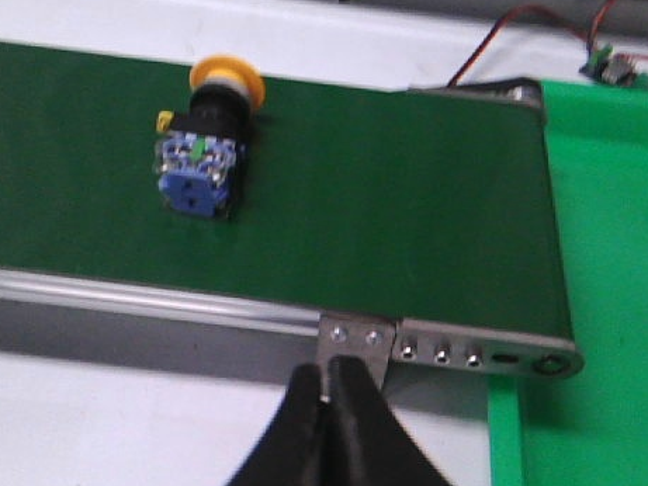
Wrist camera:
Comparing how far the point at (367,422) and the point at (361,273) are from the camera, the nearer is the point at (367,422).
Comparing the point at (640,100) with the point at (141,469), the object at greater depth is the point at (640,100).
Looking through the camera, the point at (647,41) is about 54 centimetres away.
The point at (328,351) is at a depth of 31 centimetres.
